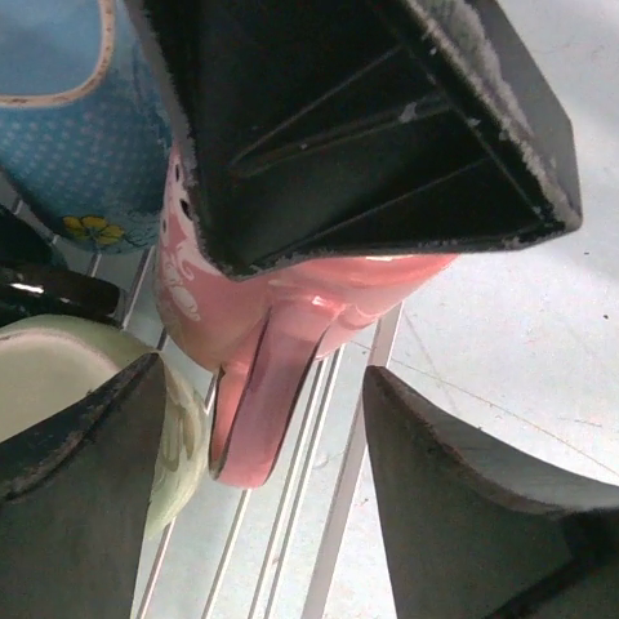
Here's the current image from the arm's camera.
1. As the camera sees it, on which side, left or right, is the pink cup located at [253, 328] free to be touched without a sideways swipe also catching the blue cup located at [52, 76]?
right
2. Along the camera's left-right direction, which way would the pink cup located at [253, 328] have to move to get closer to the blue cup located at [52, 76]: right or left?
left
